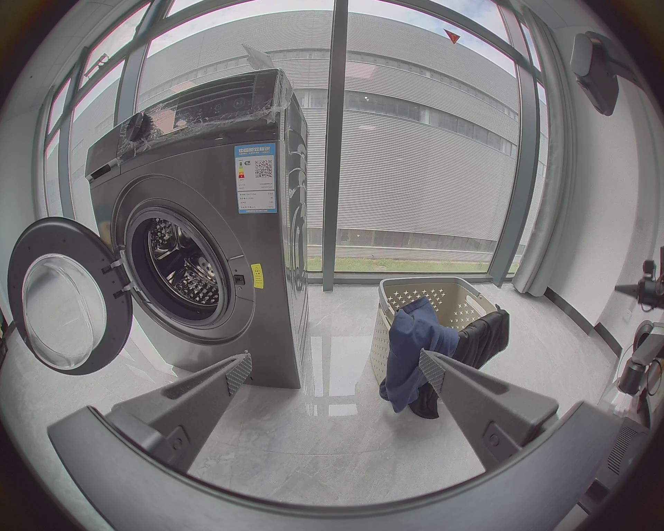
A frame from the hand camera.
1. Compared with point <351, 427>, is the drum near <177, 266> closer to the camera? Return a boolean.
false
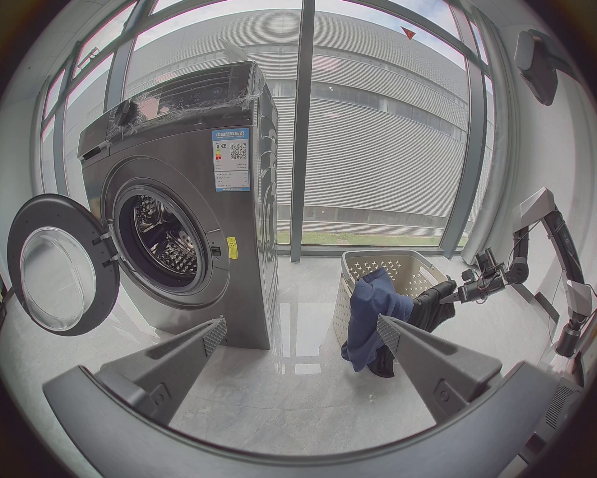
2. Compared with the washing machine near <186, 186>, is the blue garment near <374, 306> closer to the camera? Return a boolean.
false
